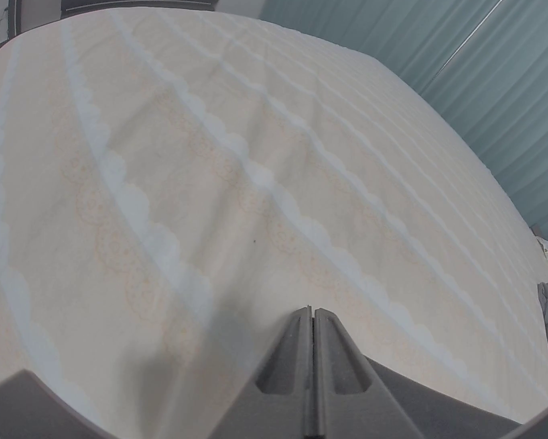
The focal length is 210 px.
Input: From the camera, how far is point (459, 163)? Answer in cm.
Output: approximately 40.0 cm
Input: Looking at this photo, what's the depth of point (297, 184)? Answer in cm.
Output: approximately 14.9 cm
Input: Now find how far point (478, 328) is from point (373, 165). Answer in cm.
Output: approximately 21.2 cm
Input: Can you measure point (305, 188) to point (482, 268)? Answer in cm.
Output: approximately 27.6 cm
